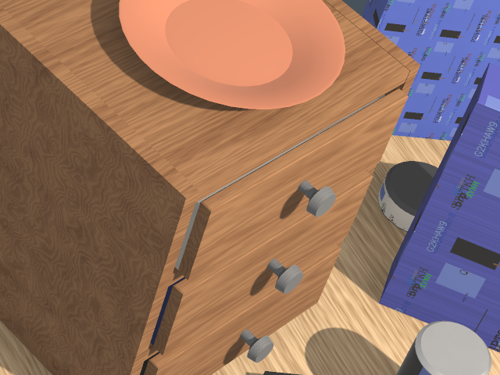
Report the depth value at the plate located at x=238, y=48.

127cm

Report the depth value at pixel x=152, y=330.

128cm

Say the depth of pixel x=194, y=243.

120cm

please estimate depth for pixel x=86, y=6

127cm

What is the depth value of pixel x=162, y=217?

118cm

